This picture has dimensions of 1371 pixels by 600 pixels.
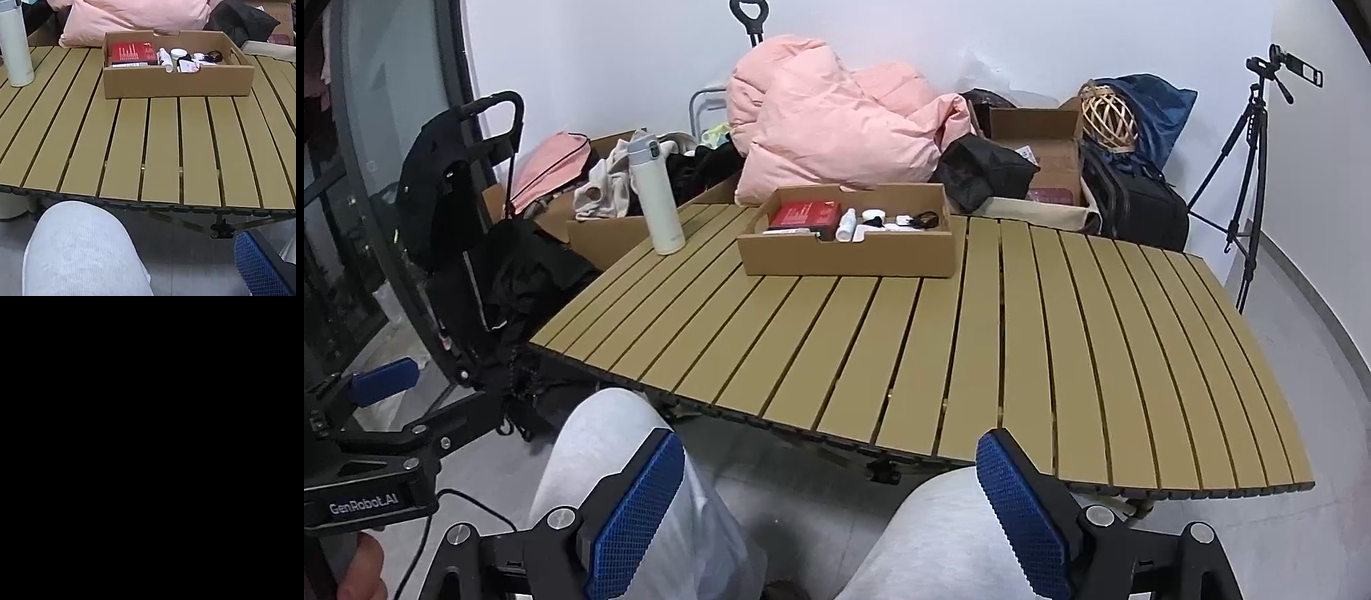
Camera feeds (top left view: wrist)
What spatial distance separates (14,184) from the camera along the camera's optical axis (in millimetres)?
401

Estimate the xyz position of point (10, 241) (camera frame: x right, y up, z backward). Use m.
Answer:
(-0.428, -0.301, -0.827)

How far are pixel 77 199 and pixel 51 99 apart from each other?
0.264 m

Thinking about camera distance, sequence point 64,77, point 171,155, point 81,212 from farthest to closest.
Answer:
point 64,77
point 171,155
point 81,212

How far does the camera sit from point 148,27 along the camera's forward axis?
0.718 m

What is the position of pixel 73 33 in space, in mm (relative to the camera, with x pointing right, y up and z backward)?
(-192, 307, -730)

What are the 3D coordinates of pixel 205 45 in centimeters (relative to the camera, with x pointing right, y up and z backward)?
(15.4, 26.1, -71.8)

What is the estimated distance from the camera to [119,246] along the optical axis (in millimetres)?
281

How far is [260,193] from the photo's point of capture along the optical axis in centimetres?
40.8

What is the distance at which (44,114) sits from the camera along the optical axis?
1.743 ft

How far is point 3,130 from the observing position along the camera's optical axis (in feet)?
1.623

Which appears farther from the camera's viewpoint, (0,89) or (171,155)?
(0,89)

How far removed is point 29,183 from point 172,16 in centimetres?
54.7

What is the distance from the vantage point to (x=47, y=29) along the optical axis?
0.969 meters

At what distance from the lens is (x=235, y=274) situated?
0.789 meters

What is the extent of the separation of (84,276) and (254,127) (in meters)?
0.409

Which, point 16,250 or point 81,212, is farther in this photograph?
point 16,250

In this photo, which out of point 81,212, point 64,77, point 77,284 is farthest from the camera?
point 64,77

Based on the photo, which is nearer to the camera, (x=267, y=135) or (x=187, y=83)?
(x=267, y=135)

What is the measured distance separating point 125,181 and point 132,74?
0.223 m

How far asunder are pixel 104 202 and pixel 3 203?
1.902 feet

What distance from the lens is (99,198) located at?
0.395 meters

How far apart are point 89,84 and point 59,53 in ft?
0.677
